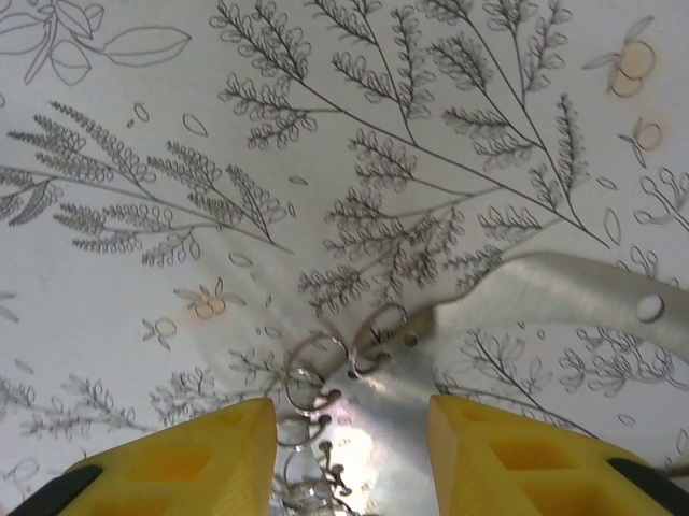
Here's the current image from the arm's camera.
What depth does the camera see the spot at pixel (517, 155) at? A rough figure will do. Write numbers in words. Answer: eleven centimetres
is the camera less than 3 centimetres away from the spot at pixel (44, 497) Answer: no
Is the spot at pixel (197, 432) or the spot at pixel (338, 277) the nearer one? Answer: the spot at pixel (197, 432)
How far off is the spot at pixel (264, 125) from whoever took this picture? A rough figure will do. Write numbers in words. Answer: eleven centimetres
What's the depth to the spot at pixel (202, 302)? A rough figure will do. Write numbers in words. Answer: twelve centimetres
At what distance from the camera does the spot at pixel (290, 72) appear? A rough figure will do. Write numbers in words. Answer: ten centimetres
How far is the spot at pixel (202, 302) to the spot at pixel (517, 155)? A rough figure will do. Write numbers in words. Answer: ten centimetres
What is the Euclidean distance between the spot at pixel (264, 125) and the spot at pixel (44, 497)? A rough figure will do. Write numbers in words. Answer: nine centimetres
